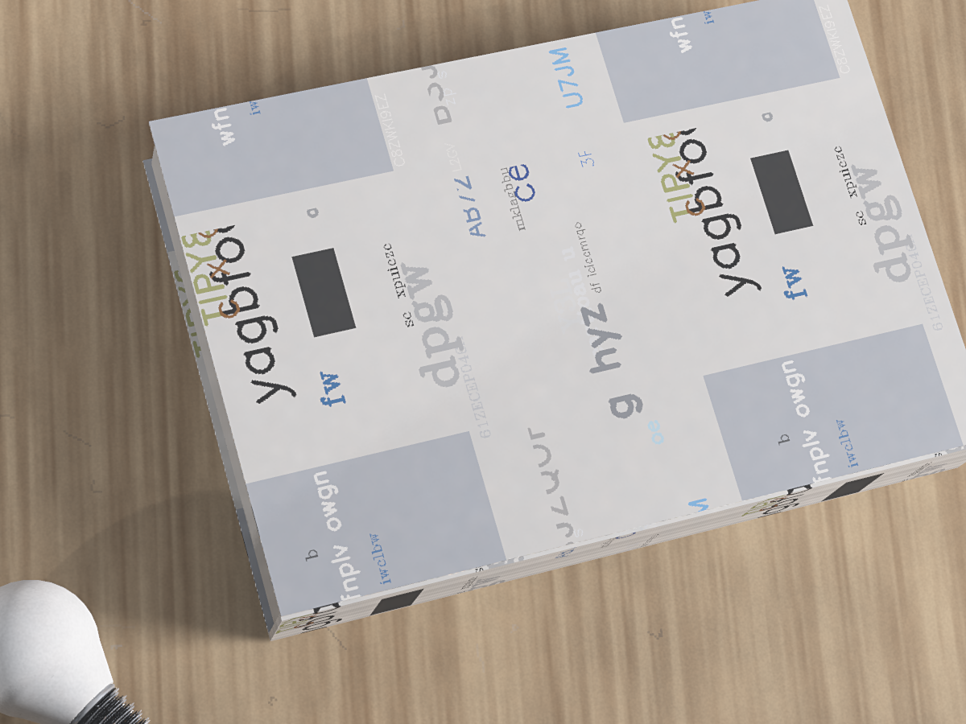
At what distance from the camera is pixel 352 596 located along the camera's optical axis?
650 mm

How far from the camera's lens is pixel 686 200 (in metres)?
0.698

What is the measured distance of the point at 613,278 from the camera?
0.688 m

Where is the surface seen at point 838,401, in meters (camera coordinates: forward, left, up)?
(0.689, -0.096, -0.011)

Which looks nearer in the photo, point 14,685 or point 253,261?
point 14,685

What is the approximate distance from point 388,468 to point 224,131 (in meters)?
0.101

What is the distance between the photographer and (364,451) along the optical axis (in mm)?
661

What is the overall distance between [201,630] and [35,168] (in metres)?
0.135

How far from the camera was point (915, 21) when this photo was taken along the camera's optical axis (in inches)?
29.95

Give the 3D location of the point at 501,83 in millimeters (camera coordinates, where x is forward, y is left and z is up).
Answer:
(698, -5, 76)

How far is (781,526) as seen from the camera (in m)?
0.708

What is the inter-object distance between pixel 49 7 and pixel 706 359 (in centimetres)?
20.7

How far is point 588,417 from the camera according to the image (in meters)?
0.675

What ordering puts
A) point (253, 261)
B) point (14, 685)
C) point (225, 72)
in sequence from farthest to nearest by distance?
1. point (225, 72)
2. point (253, 261)
3. point (14, 685)

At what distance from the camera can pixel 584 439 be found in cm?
67.3

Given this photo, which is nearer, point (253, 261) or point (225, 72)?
point (253, 261)

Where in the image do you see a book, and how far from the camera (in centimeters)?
(555, 304), 68.2 centimeters

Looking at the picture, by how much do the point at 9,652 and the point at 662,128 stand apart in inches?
8.92
